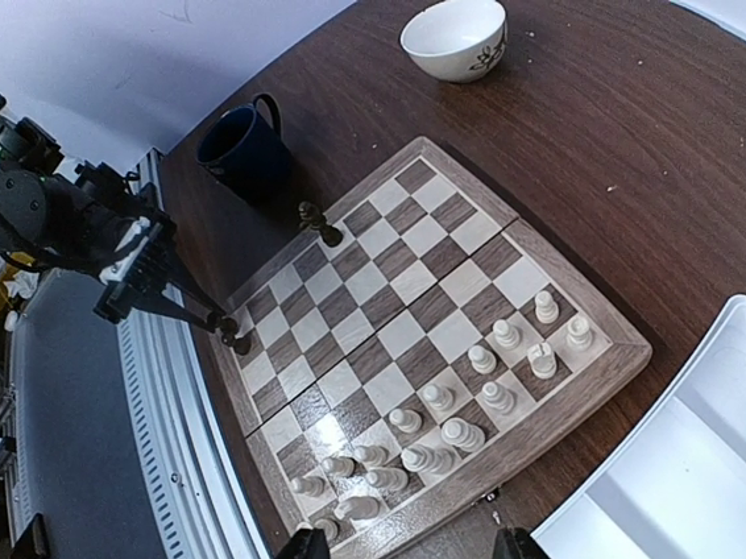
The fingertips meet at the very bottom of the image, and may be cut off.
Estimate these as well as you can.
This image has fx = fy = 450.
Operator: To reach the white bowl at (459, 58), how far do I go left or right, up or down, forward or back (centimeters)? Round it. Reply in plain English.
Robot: The fingertips will meet the white bowl after a gripper-frame move of 5 centimeters to the right, 16 centimeters up and 40 centimeters forward.
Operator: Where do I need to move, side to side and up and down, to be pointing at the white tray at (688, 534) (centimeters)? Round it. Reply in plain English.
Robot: To face the white tray head-on, the hand should translate 18 centimeters to the right and 13 centimeters down.
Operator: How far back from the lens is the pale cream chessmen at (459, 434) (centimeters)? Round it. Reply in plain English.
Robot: The estimated depth of the pale cream chessmen at (459, 434) from the camera is 27 centimeters.
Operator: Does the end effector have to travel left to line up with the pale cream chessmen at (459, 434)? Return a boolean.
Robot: false
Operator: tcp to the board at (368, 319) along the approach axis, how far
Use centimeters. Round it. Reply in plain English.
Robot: Measured along the approach axis, the fingertips are short of the board by 26 centimeters.
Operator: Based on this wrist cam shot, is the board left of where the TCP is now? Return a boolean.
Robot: true
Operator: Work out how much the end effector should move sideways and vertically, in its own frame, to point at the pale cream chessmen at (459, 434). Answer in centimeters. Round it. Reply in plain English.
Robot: The alignment correction needed for the pale cream chessmen at (459, 434) in the tool frame is 3 centimeters to the right and 9 centimeters down.
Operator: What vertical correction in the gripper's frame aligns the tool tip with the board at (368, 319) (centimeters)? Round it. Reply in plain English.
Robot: The up/down move of the end effector in its own frame that lines it up with the board at (368, 319) is 6 centimeters down.
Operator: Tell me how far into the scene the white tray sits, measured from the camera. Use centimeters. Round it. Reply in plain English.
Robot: The distance between the lens and the white tray is 22 centimeters.
